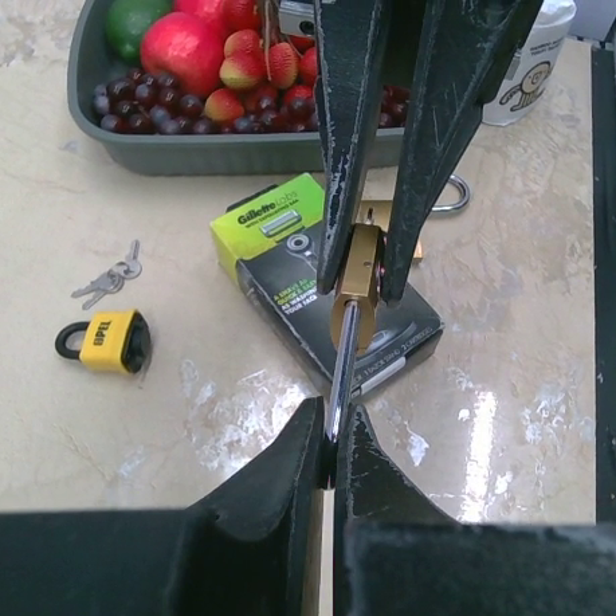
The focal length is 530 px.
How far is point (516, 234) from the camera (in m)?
0.505
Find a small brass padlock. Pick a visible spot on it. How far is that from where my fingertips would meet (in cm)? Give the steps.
Where the fingertips would meet: at (333, 412), depth ≈ 14.8 cm
Small brass padlock: at (117, 341), depth ≈ 38.9 cm
Ahead = object depth - fingertip depth = 38.9 - 14.8 = 24.1 cm
Right of the fingertips ≈ -17.5 cm
Down from the fingertips ≈ -1.3 cm
Total distance = sqrt(ahead^2 + right^2 + down^2) = sqrt(24.1^2 + (-17.5)^2 + (-1.3)^2) = 29.8 cm
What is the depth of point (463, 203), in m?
0.509
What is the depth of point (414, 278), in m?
0.472
